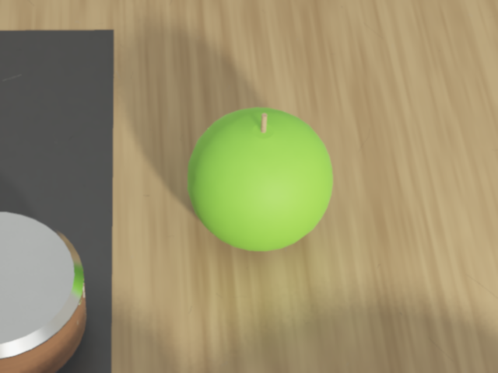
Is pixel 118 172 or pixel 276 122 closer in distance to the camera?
pixel 276 122

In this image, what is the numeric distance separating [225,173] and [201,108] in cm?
11.4

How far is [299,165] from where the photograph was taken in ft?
2.12

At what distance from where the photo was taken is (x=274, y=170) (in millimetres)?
643

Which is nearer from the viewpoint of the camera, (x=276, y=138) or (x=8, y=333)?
(x=8, y=333)

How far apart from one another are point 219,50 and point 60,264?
20.2 centimetres

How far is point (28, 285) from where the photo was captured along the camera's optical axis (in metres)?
0.62

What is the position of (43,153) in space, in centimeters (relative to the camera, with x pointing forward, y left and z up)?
(72.5, 10.5, 1.7)

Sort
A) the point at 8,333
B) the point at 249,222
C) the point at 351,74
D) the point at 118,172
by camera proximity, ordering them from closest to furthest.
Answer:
the point at 8,333, the point at 249,222, the point at 118,172, the point at 351,74

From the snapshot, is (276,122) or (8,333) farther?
(276,122)

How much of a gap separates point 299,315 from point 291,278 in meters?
0.02

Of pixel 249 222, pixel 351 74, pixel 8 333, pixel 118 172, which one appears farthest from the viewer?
pixel 351 74

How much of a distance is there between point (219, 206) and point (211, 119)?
10.8cm

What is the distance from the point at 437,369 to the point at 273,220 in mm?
100

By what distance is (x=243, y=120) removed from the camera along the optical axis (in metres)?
0.66

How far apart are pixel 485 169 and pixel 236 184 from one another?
155 mm

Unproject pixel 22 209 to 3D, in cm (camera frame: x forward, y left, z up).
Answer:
(69.8, 11.1, -1.1)

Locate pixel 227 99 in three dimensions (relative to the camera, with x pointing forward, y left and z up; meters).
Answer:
(0.759, 0.011, 0.046)

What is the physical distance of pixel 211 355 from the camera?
25.29 inches

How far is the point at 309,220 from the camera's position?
0.66 m

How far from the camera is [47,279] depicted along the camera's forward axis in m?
0.62

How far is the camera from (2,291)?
0.62 meters

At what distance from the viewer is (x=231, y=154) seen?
64.7 cm
